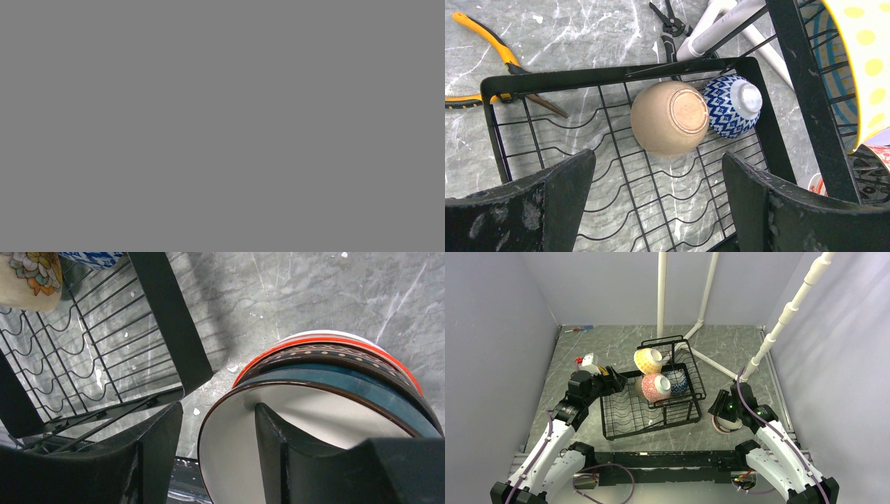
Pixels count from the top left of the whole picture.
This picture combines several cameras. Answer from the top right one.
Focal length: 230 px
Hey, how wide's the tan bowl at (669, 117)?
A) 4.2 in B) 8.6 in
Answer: A) 4.2 in
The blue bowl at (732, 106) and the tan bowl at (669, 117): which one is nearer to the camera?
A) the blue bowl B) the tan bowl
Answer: B) the tan bowl
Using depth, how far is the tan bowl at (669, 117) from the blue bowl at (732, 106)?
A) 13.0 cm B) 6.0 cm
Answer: A) 13.0 cm
